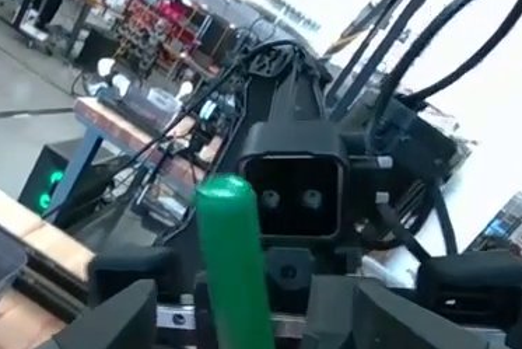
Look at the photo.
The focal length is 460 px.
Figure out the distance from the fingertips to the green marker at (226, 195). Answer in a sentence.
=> The gap from the gripper tips to the green marker at (226, 195) is around 1.2 inches.
